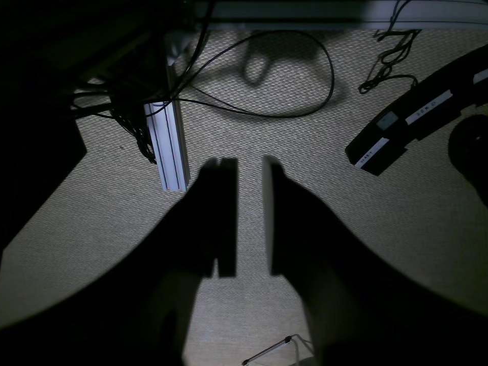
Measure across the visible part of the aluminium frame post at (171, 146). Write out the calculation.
Real size ≈ 7.7 cm
Endpoints: (153, 149), (184, 144)
Size in pixels = sqrt((184 - 153)^2 + (149 - 144)^2) = 31 px
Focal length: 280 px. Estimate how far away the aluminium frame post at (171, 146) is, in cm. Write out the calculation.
Distance from the camera = focal length * real size / size in pixels = 280 * 7.7 / 31 = 69.5 cm
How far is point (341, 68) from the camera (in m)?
0.576
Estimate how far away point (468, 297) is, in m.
1.087
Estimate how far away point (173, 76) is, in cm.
58.7
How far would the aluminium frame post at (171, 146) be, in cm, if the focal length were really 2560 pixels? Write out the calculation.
Distance from the camera = focal length * real size / size in pixels = 2560 * 7.7 / 31 = 635.9 cm
